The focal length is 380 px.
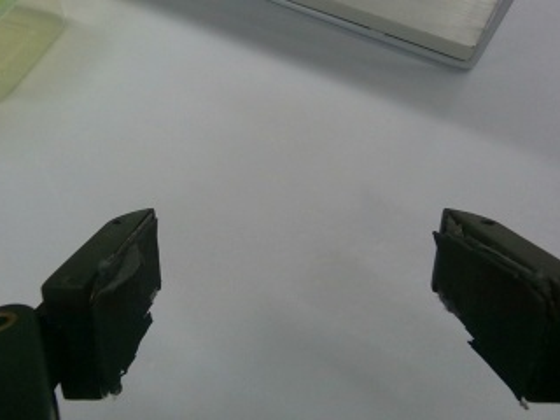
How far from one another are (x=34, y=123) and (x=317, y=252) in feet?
0.580

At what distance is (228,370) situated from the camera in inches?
6.13

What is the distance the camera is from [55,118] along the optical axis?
8.41 inches

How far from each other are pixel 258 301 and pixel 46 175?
132 mm

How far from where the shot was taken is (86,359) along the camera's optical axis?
0.214 feet

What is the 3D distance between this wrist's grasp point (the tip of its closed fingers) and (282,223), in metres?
0.072

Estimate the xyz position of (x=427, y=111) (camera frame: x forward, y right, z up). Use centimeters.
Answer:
(21.5, 8.2, 5.5)

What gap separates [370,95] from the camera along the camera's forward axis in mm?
220

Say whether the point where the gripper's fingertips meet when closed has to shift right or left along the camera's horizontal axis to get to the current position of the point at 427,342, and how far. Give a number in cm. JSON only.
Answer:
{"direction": "right", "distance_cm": 5.8}

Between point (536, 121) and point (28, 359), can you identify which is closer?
point (28, 359)

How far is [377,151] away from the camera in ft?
0.666

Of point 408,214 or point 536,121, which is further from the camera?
point 536,121

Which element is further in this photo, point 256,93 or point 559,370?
point 256,93

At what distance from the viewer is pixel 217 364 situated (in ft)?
0.514

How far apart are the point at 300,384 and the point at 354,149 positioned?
0.118 meters

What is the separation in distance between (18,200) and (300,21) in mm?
198

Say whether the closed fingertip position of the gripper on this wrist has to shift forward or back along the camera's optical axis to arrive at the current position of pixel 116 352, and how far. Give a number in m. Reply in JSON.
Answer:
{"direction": "back", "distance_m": 0.042}

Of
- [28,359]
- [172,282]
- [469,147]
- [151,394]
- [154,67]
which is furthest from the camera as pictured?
[154,67]

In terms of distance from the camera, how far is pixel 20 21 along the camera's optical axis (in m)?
0.251

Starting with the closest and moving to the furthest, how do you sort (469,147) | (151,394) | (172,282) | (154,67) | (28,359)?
(28,359) → (151,394) → (172,282) → (469,147) → (154,67)

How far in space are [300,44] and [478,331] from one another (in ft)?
0.671

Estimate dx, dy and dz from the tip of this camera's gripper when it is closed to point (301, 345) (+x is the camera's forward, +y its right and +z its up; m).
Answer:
(0.047, 0.005, -0.051)

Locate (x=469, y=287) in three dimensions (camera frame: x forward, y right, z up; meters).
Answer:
(0.085, 0.042, -0.017)

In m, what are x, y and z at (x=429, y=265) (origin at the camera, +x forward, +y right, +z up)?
(0.176, 0.068, -0.025)

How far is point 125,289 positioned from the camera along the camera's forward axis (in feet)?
0.244

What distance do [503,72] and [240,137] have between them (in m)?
0.159

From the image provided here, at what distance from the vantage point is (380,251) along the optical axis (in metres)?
0.179
